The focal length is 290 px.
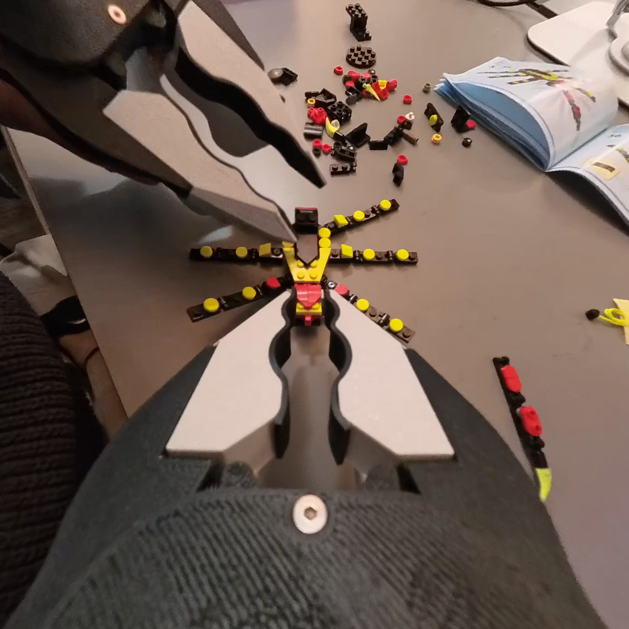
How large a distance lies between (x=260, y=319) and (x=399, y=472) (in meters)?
0.068

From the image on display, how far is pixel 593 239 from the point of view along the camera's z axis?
228 mm

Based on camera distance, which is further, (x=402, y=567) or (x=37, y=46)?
(x=37, y=46)

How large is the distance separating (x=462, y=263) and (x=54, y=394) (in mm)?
259

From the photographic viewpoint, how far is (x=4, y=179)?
101.8 centimetres

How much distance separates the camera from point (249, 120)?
0.524 feet

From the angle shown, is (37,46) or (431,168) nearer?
(37,46)

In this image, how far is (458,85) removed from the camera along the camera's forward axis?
0.895 feet

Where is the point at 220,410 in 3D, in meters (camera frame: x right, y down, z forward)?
(-0.024, 0.025, 0.072)

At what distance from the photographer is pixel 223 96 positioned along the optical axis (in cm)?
15.0

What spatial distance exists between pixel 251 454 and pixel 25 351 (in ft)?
0.482

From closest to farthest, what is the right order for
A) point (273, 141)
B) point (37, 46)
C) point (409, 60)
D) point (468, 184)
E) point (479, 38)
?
point (37, 46), point (273, 141), point (468, 184), point (409, 60), point (479, 38)

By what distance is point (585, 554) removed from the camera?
147 millimetres

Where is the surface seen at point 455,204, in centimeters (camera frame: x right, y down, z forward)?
(11.5, -9.0, 23.4)

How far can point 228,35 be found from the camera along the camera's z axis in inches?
5.55

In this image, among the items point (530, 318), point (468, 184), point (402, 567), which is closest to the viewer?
point (402, 567)

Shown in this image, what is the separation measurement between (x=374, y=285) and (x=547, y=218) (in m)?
0.160

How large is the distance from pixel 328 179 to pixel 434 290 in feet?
0.409

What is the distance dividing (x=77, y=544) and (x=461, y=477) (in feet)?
0.237

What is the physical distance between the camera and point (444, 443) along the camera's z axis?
6.6 centimetres

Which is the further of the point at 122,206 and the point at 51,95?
the point at 122,206

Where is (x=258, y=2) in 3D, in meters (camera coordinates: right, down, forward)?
(-0.064, -0.359, 0.332)

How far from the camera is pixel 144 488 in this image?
5.6cm
